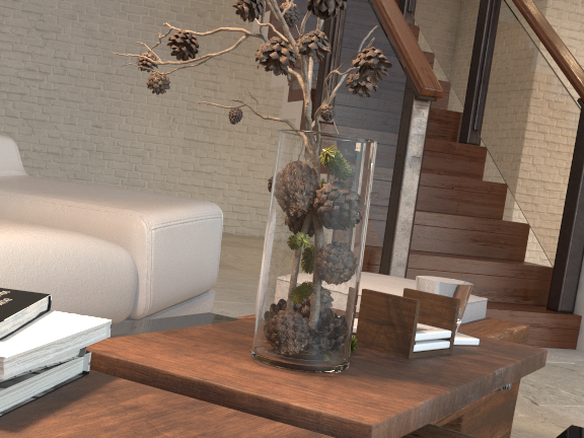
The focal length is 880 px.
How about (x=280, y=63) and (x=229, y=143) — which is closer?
(x=280, y=63)

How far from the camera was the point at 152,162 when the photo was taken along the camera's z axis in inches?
349

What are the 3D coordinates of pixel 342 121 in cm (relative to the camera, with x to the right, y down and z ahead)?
(25, -48, 450)

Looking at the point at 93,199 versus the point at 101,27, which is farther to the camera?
the point at 101,27

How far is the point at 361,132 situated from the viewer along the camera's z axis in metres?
4.27

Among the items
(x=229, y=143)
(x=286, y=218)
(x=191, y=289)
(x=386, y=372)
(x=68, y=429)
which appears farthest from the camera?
(x=229, y=143)

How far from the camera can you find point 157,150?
8.88 meters

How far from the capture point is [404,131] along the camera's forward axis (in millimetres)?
3786

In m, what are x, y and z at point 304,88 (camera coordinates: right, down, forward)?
(0.01, -0.15, 1.04)

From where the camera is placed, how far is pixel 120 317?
86.8 inches

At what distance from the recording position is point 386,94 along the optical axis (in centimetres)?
406

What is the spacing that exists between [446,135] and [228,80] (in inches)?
169

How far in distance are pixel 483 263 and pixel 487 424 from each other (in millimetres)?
2445

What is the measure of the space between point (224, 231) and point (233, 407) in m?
8.30

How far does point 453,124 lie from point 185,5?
444 cm

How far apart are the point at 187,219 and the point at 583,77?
2530mm

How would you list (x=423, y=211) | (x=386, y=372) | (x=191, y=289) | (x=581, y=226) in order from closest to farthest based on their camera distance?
1. (x=386, y=372)
2. (x=191, y=289)
3. (x=581, y=226)
4. (x=423, y=211)

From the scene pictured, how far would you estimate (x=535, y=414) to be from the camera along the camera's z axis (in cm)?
266

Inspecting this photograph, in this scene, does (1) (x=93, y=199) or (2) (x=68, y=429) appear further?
(1) (x=93, y=199)

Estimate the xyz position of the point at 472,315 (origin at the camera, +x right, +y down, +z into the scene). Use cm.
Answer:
(39, 21, 191)

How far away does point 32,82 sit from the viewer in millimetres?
8419

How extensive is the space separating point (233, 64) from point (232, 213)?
58.4 inches

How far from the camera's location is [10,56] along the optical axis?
833cm
